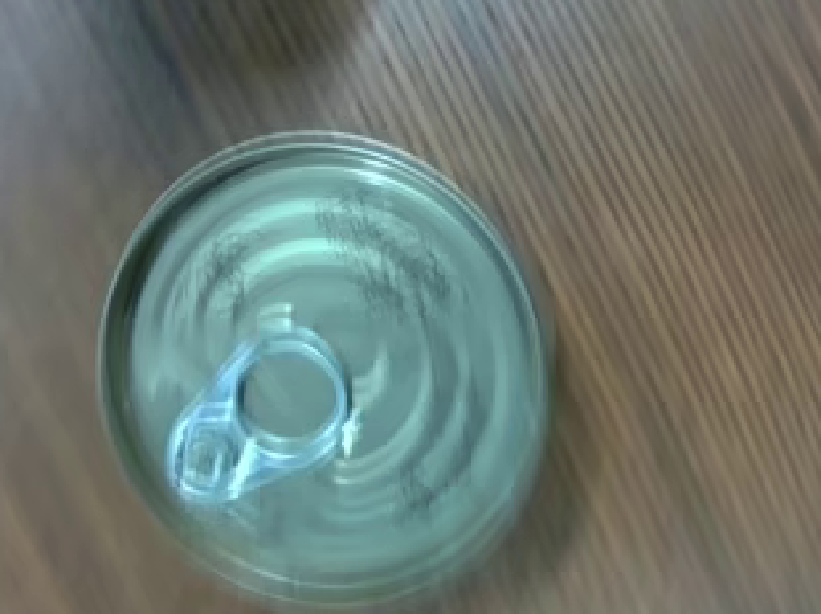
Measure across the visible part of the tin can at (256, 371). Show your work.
Physical size ≈ 7.7 cm
Edge pixels: (99, 371), (546, 371)
Size in pixels = 546 - 99 = 447 px
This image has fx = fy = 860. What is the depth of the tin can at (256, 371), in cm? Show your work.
Distance = focal length * physical size / size in pixels = 860 * 7.7 / 447 = 14.8 cm
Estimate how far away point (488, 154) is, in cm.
16.6
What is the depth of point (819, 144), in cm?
15.7
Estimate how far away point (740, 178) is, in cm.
16.0
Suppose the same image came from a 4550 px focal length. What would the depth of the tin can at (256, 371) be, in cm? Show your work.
Distance = focal length * physical size / size in pixels = 4550 * 7.7 / 447 = 78.4 cm
